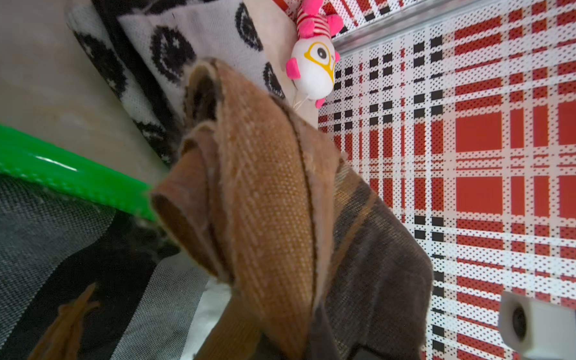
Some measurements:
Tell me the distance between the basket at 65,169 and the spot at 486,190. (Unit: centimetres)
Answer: approx 60.5 cm
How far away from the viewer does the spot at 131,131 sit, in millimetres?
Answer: Roughly 255 mm from the viewpoint.
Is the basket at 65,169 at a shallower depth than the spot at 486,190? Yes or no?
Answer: Yes
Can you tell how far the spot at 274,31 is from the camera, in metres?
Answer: Close to 0.446 m.
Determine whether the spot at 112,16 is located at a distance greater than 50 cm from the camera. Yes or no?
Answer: No
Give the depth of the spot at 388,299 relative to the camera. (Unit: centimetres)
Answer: 15.8 cm from the camera.
